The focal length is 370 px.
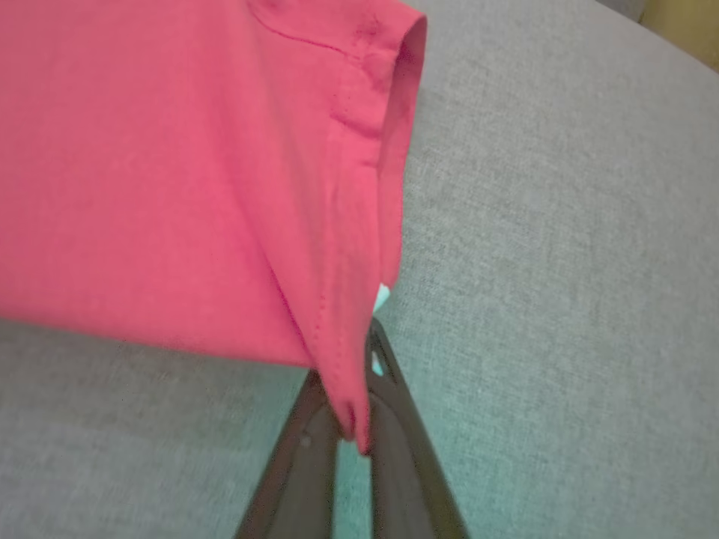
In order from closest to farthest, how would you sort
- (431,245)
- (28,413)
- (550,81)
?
(28,413)
(431,245)
(550,81)

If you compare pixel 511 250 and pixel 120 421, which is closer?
pixel 120 421

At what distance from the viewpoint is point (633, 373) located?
0.147 meters

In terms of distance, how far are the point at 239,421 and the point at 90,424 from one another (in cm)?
4.1

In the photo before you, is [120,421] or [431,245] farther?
[431,245]

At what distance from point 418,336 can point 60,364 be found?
110 millimetres

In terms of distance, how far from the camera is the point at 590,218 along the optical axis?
0.162m

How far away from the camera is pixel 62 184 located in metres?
0.104

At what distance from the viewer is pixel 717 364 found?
16.2 centimetres

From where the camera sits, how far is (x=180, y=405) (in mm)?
105

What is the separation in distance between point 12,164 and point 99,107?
3.0cm

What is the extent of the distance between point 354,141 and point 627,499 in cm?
16.8

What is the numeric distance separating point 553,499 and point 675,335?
93 millimetres

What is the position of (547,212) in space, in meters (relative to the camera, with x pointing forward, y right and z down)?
(0.156, 0.078, -0.024)

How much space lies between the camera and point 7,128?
106mm

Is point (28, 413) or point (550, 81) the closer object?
point (28, 413)

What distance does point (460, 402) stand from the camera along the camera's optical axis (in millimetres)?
125

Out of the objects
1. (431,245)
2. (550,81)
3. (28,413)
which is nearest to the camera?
(28,413)

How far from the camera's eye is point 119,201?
0.347 ft

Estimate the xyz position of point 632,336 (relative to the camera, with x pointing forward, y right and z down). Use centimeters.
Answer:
(15.2, 11.3, 2.8)

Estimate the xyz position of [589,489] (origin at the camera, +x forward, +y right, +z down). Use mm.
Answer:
(130, 85, 82)

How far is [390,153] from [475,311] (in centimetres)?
6.6

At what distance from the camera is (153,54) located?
0.123 metres
